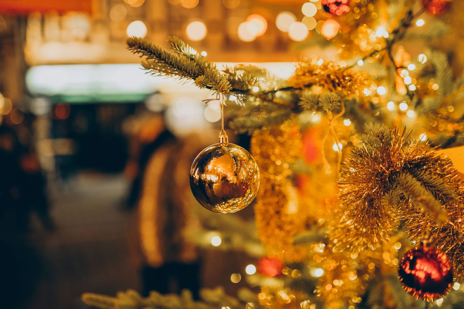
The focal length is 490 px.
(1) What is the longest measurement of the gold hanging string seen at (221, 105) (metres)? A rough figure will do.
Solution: 0.06 m
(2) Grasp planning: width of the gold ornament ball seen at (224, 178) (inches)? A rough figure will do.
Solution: 3 in
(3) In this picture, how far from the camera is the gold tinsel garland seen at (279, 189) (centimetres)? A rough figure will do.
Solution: 70 cm
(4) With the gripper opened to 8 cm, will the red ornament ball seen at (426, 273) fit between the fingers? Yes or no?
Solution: Yes
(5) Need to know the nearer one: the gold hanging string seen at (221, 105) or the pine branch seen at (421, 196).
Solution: The pine branch
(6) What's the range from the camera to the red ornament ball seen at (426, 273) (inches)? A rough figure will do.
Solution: 20 in
